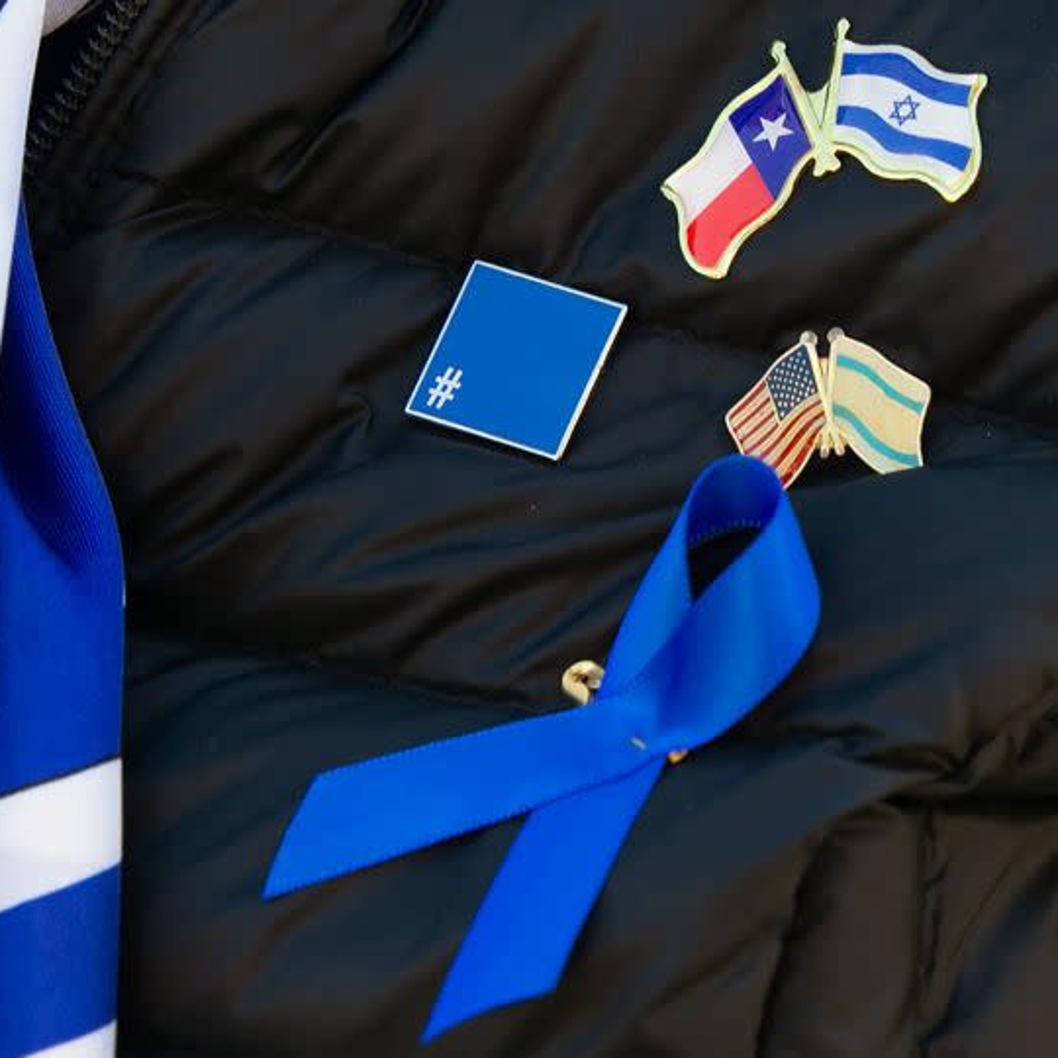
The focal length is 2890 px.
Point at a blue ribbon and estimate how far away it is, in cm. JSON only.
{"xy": [578, 747], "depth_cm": 26.1}
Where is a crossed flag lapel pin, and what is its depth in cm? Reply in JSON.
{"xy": [816, 134], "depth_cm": 27.4}
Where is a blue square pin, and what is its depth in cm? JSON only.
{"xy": [516, 359], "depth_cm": 27.7}
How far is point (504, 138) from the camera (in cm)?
27.9
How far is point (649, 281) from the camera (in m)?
0.277
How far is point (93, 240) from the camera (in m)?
0.283
